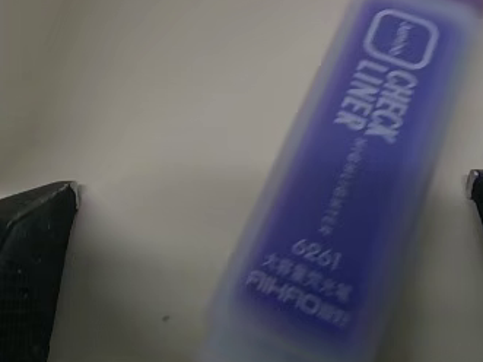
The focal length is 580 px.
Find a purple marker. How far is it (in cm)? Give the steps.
Pixel: (366, 181)
Opposite edges: (297, 113), (436, 164)
Span in the image = √((436 − 297)² + (164 − 113)²) = 148 px
True span ≈ 2.4 cm
Distance from the camera = focal length × true span / span in the image = 580 × 2.4 / 148 = 9.4 cm
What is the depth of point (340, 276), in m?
0.080
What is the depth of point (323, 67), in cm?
9.7
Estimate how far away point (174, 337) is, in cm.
9.0
